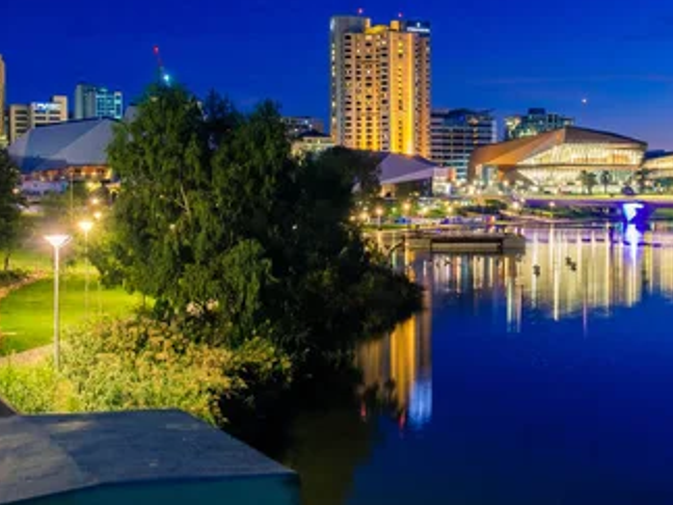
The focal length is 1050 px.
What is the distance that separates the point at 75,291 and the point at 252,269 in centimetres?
1206

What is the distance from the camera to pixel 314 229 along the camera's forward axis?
108 feet

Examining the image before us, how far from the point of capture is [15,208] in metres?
42.5

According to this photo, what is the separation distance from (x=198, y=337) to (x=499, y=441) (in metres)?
8.70

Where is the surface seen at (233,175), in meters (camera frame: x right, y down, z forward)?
(-2.67, -2.01, 27.62)

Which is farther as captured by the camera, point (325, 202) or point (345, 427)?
point (325, 202)

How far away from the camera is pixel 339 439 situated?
2220cm

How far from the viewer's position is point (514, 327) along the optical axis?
1468 inches

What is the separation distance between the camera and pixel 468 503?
17.8m

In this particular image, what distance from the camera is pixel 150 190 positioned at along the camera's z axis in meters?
27.9

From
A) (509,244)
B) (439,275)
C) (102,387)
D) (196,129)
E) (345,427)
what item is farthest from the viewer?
(509,244)

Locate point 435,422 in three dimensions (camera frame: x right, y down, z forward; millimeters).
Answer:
(2234, 3842, 23669)

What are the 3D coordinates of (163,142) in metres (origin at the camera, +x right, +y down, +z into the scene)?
(-4.58, -2.93, 28.16)

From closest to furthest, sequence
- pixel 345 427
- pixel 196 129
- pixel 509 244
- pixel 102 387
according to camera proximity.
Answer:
pixel 102 387, pixel 345 427, pixel 196 129, pixel 509 244

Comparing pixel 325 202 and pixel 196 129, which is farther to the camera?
pixel 325 202

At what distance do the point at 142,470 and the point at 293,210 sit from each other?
1100 inches

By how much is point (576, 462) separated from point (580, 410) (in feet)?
14.3

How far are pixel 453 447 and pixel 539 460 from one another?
6.36 feet

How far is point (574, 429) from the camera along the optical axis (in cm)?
2265

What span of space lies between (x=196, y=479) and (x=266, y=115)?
89.5 feet

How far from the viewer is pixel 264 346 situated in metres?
26.6

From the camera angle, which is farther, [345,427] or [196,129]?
[196,129]

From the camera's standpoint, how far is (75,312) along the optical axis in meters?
31.4
